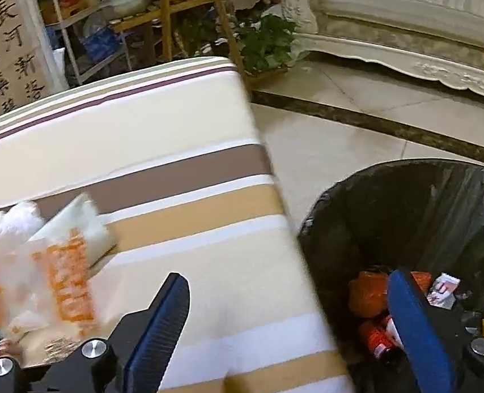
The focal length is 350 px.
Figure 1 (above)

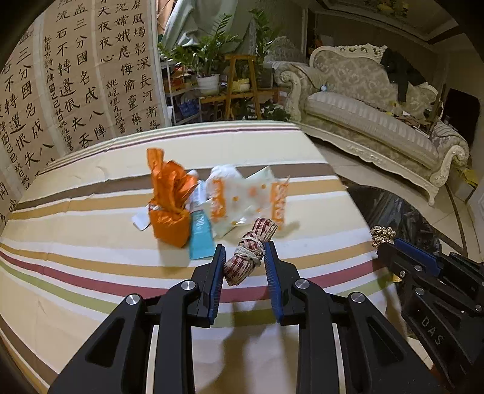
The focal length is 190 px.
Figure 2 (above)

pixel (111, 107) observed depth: 25.5 in.
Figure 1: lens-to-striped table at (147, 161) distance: 9.0 in.
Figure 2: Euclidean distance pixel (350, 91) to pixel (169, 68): 67.0 in.
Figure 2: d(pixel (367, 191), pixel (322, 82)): 68.4 in.
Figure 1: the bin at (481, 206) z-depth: 10.7 in.
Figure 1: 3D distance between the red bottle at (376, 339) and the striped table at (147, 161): 9.5 in.
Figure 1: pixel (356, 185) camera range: 11.5 in.
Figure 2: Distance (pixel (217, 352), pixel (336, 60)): 90.7 in.
